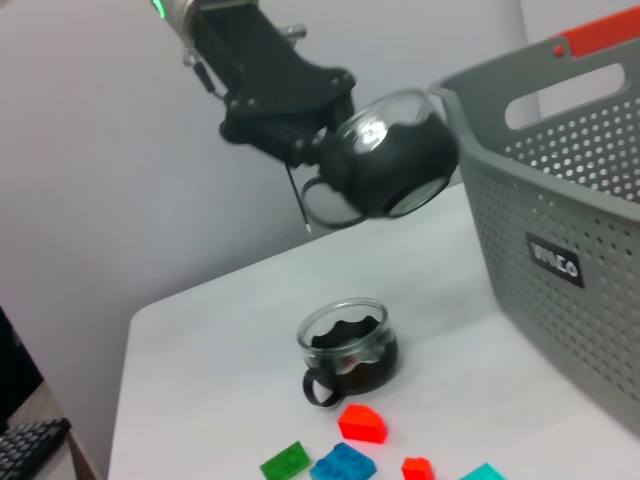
### Who's closer to the camera, pixel (x=577, y=192) or the bin located at (x=560, y=250)? Use a full sentence.
Depth-wise, of pixel (x=577, y=192) and the bin located at (x=560, y=250), the nearer is pixel (x=577, y=192).

### depth of pixel (x=320, y=59)
Use a full sentence.
Relative to the camera, pixel (x=320, y=59) sits at a depth of 77.9 centimeters.

### I need the actual distance from the bin located at (x=560, y=250) to pixel (x=320, y=59), not the on-screen one. Use a full sentence.
Pixel (x=320, y=59) lies at a distance from the bin located at (x=560, y=250) of about 51.2 centimeters.

### Say the depth of pixel (x=62, y=312). Use a full sentence.
The distance from the camera to pixel (x=62, y=312) is 80.6 centimeters.

### Any idea how far pixel (x=577, y=192) is from pixel (x=360, y=32)? Use a full sentence.
Measured point to point, pixel (x=577, y=192) and pixel (x=360, y=32) are 54.0 centimeters apart.

### Is distance camera to pixel (x=210, y=363) smaller than 100 centimeters?
Yes

### Taking 61 centimeters as the threshold, is pixel (x=360, y=32) beyond it from the camera?
Yes

### How far into the scene is pixel (x=573, y=88), counting from the camera? Use a full sentence.
The range from the camera to pixel (x=573, y=88) is 75.3 centimeters.

